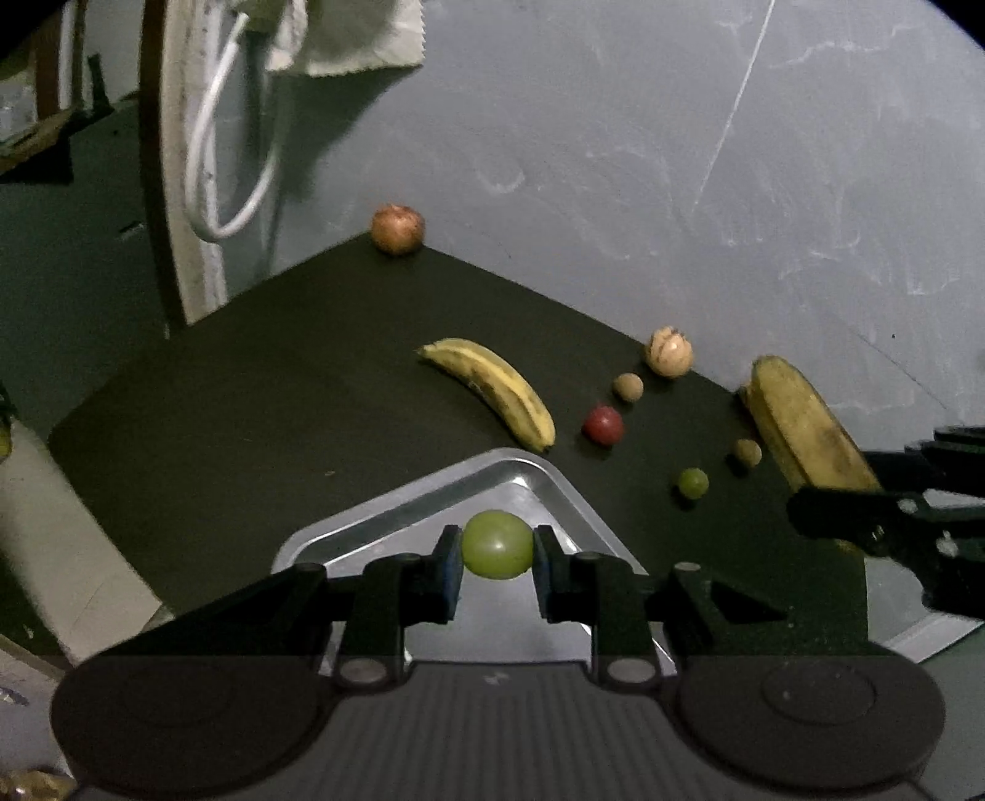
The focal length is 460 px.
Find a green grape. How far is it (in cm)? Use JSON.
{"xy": [497, 544], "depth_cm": 15.2}
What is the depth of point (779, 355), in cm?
43.7
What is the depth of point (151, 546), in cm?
22.0
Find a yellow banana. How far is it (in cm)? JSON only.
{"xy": [492, 390], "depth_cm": 35.4}
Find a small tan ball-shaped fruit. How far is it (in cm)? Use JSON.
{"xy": [628, 387], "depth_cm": 40.4}
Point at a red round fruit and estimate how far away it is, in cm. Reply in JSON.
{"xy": [603, 425], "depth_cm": 35.6}
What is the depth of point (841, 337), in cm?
38.8
